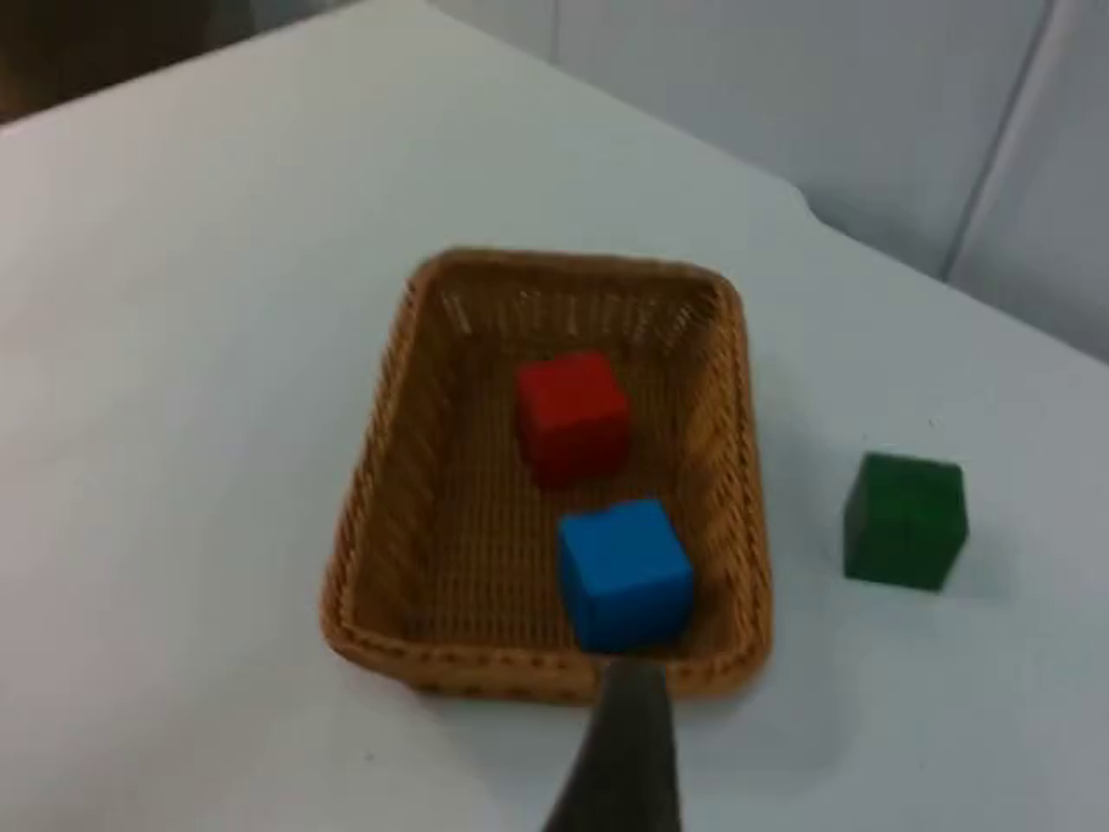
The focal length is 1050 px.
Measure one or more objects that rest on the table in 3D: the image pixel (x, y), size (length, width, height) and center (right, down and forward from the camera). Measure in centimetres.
1. green cube: [905, 519]; [5.1, 4.4, 5.1]; [17.6, 5.7, 54.5] cm

